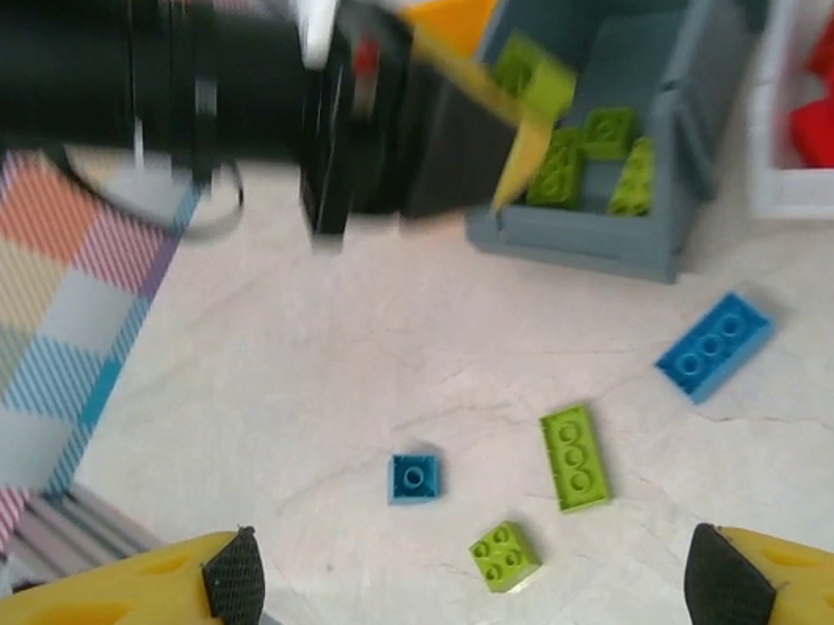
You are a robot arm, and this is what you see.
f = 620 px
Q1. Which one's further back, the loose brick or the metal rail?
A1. The metal rail

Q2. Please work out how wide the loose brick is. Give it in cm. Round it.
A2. 3 cm

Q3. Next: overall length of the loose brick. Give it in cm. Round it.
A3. 6 cm

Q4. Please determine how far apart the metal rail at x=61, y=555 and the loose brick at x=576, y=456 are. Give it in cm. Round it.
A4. 59 cm

